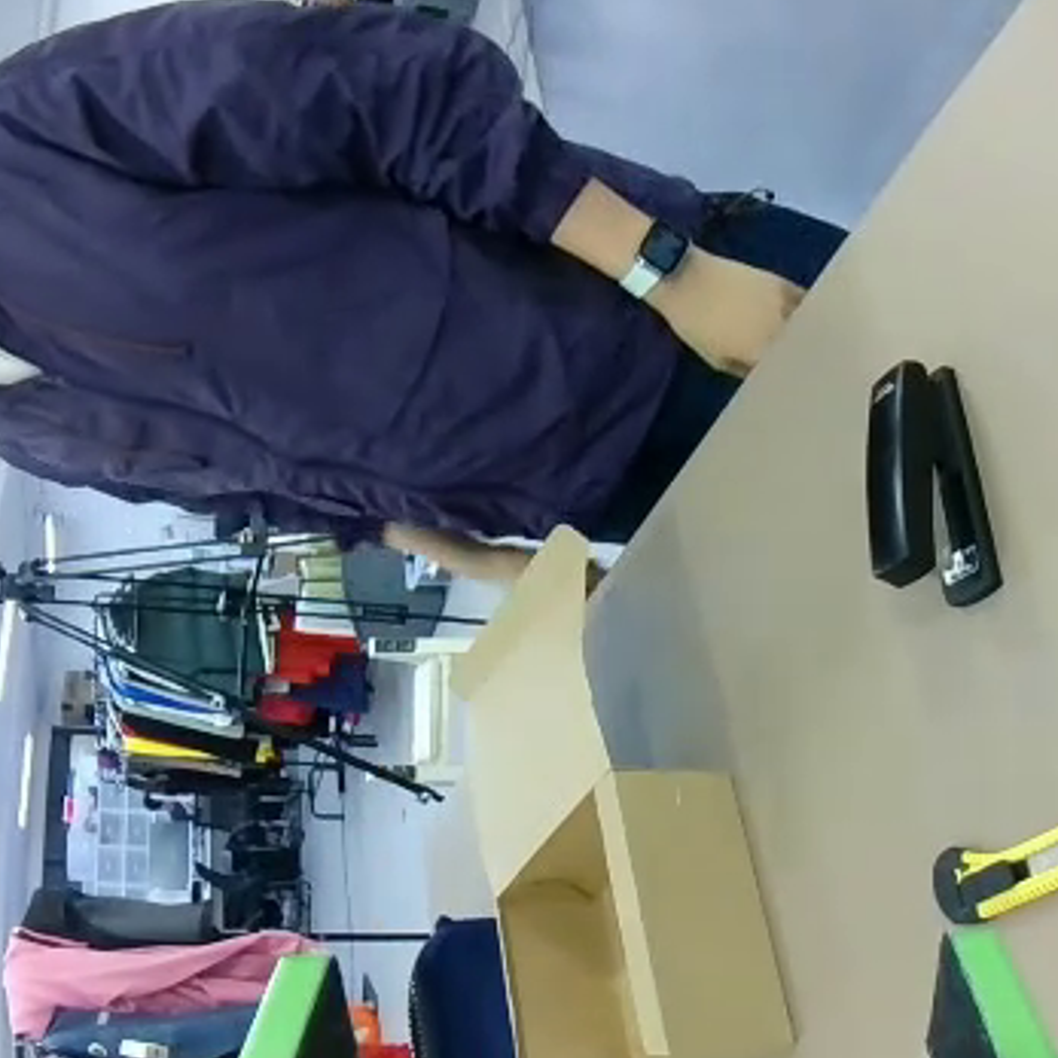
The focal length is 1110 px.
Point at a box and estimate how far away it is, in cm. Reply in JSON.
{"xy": [644, 992], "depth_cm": 60.4}
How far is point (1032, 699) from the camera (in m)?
0.471
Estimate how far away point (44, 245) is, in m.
0.675
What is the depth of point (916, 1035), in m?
0.522
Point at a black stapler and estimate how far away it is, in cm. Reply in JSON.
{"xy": [916, 422], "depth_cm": 50.7}
